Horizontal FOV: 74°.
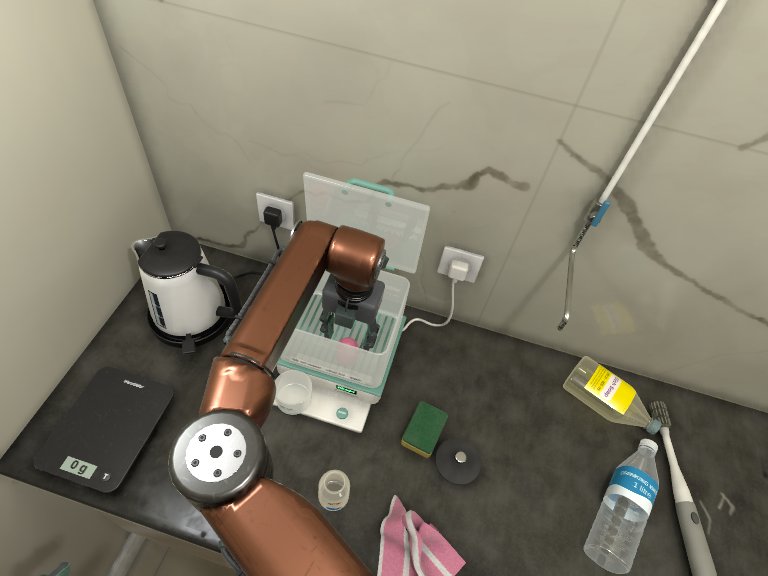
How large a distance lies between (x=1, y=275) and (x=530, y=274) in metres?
0.947

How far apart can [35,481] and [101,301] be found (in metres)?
0.367

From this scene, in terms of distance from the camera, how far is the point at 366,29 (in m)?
0.748

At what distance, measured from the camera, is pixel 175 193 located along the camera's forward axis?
1168mm

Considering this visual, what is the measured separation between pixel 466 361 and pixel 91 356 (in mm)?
815

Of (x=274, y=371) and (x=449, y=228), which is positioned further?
(x=274, y=371)

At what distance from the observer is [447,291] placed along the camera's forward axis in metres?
1.157

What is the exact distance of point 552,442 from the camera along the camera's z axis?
1064 millimetres

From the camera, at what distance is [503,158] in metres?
0.849

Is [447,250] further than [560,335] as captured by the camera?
No

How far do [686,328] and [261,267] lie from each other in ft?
3.146

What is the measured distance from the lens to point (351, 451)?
3.315 ft

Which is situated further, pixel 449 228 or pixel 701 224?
pixel 449 228

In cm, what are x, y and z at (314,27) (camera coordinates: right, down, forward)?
(-10.5, -39.5, 76.9)

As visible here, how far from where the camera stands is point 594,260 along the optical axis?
0.962m

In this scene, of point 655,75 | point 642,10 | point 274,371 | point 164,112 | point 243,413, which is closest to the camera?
point 243,413

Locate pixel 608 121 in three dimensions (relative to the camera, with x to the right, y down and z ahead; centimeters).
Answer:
(33.2, -24.6, 75.0)

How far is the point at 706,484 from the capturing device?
3.419 feet

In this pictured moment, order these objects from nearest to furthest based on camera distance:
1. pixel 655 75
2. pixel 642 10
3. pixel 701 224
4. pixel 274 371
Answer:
pixel 642 10 < pixel 655 75 < pixel 701 224 < pixel 274 371

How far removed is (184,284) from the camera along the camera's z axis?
3.242 feet

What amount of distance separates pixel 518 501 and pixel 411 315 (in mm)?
465

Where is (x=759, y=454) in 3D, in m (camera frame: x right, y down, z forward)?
(0.811, 0.360, 1.094)

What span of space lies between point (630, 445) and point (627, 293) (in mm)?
335
